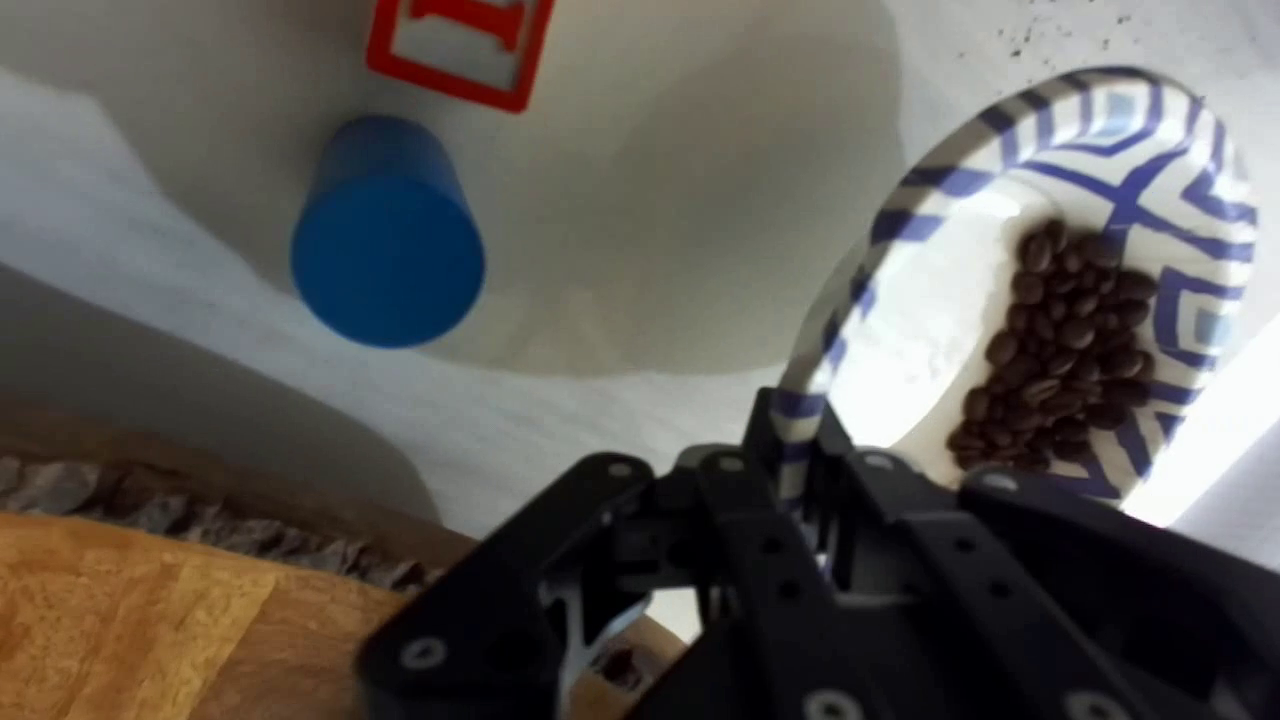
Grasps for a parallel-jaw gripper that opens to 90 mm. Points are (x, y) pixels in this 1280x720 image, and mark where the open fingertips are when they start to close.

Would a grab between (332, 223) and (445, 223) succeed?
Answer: No

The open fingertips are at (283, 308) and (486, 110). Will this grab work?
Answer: Yes

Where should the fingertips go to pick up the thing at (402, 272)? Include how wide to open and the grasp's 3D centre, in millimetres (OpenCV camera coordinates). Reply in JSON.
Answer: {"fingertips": [[241, 215], [520, 214]], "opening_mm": 50, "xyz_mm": [-49, -28, 140]}

